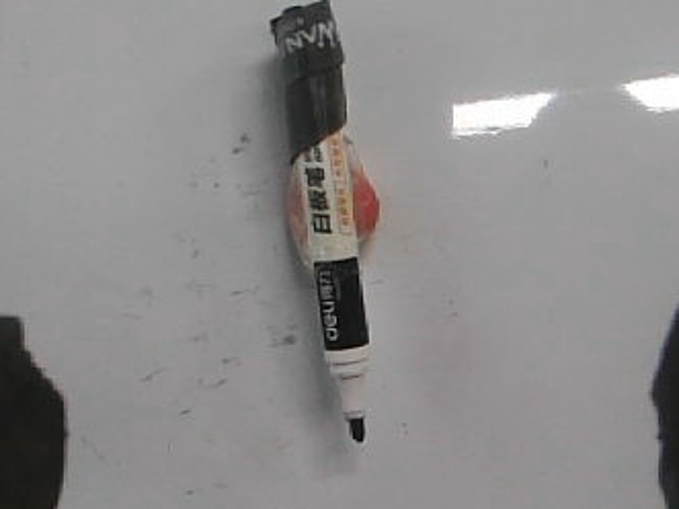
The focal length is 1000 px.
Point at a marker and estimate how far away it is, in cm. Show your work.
Pixel: (306, 35)
Edge pixels: (303, 7), (351, 435)
Size in pixels = √((351 - 303)² + (435 - 7)²) = 431 px
True size ≈ 13.6 cm
Distance = focal length × true size / size in pixels = 1000 × 13.6 / 431 = 31.6 cm
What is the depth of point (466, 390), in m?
0.333
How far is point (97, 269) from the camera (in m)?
0.342
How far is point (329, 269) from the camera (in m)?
0.313
